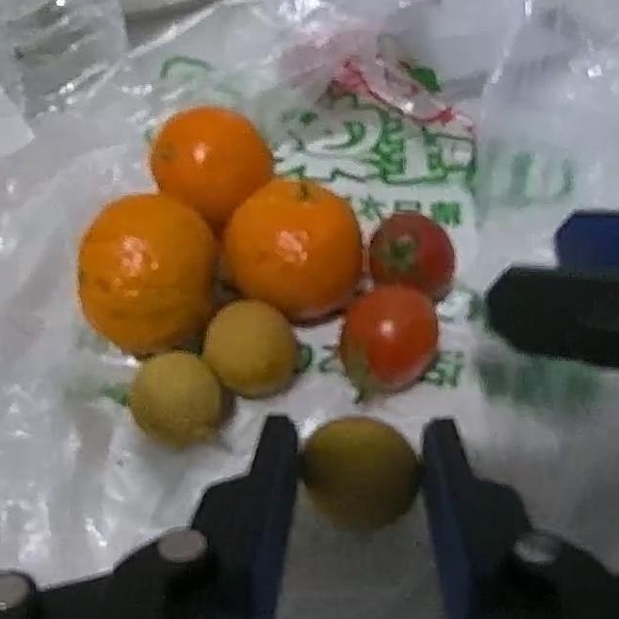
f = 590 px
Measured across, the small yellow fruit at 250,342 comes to 2.3 cm.
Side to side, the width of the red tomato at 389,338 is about 2.6 cm.
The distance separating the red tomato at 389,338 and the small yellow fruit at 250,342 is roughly 3.5 cm.
